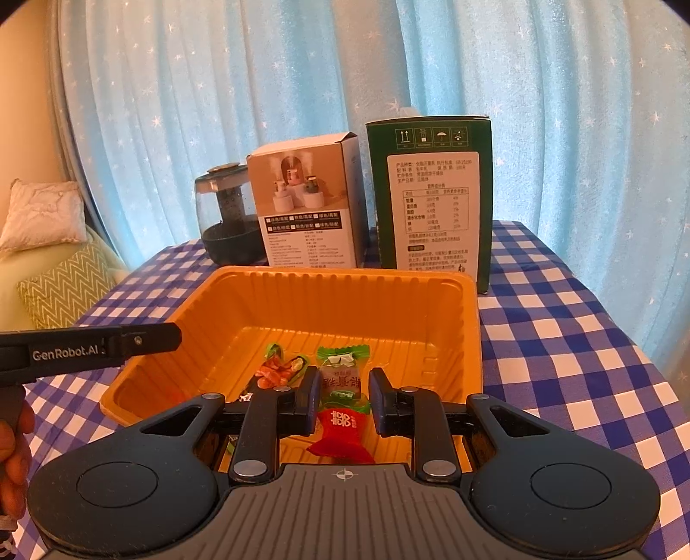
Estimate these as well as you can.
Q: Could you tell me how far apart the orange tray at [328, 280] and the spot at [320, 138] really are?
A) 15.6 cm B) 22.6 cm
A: B
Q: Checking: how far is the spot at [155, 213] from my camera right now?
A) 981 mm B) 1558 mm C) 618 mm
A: A
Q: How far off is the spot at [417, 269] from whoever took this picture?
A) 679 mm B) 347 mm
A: B
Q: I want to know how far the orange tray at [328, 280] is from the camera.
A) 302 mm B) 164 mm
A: A
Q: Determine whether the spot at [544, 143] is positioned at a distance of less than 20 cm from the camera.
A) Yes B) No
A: B
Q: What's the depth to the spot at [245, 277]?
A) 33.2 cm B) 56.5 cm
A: A
